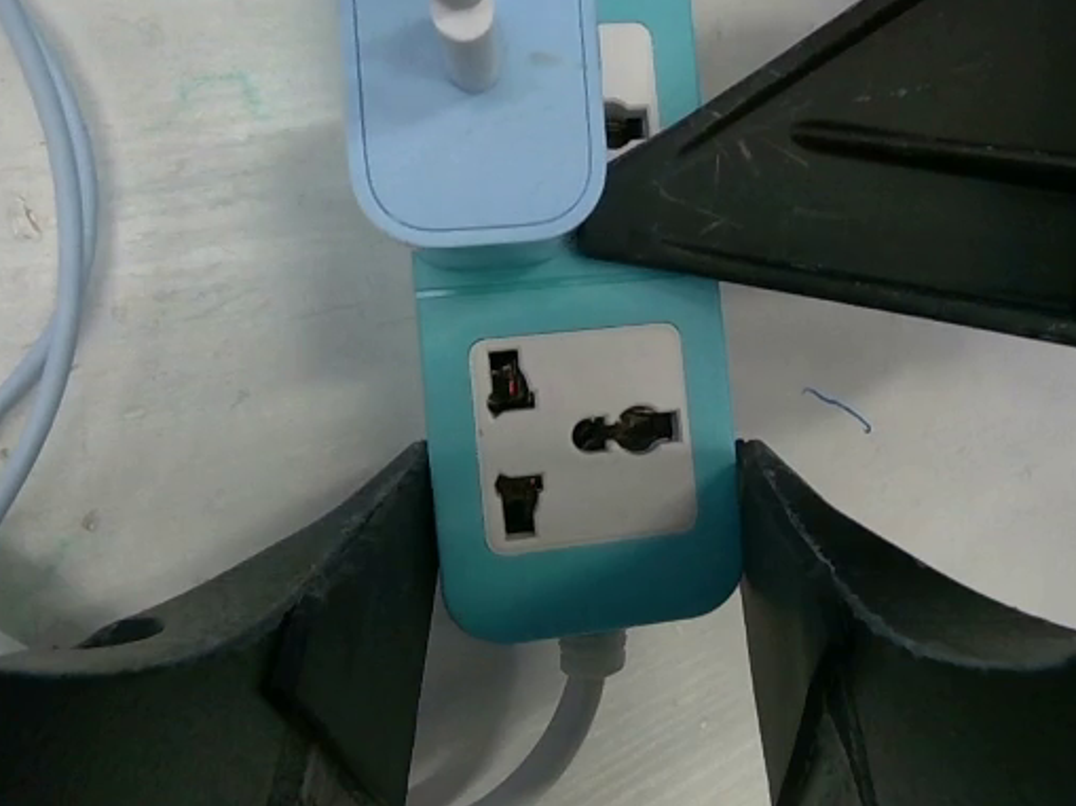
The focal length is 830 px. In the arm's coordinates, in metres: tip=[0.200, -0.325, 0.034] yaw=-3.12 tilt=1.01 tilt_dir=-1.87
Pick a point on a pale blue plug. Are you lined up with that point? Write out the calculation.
Pale blue plug: pixel (480, 163)
Spot straight below the gripper: (596, 458)
Gap right in the picture ≈ -0.033 m
Gap up in the picture ≈ 0.039 m
Picture right, in the arm's axes = (cos(yaw), sin(yaw)) = (cos(-3.12), sin(-3.12)) = (-1.000, -0.022)
Picture up, in the arm's axes = (-sin(yaw), cos(yaw)) = (0.022, -1.000)
Move = gap right × picture right + gap up × picture up = -0.033 × (-1.000, -0.022) + 0.039 × (0.022, -1.000) = (0.034, -0.038) m
Target = tip + move = (0.200, -0.325) + (0.034, -0.038) = (0.234, -0.363) m
Distance to move = √(0.034² + (-0.038)²) = 0.051 m
Lined up (within 0.02 m)? 0.051 ≥ 0.02, so no
